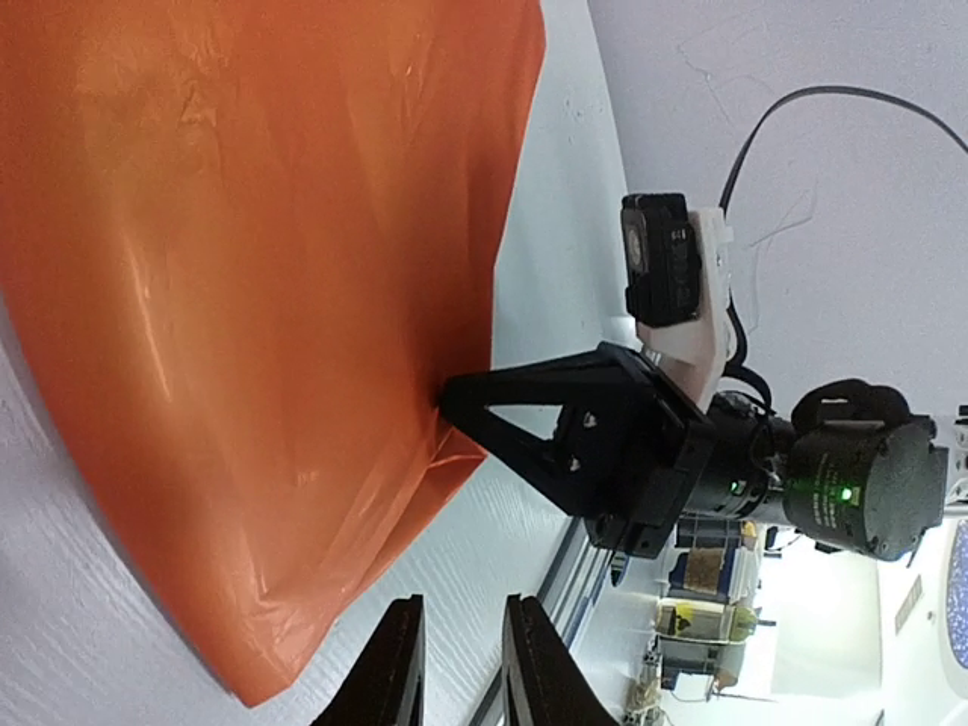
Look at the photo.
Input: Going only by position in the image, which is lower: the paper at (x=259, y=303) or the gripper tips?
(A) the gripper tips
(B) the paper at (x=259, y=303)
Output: A
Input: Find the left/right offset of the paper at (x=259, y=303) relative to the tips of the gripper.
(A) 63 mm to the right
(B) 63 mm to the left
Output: B
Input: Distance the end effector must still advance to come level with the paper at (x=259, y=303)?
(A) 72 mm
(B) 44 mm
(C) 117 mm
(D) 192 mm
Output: A
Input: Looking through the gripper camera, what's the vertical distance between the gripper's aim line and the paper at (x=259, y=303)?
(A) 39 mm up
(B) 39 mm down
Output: A
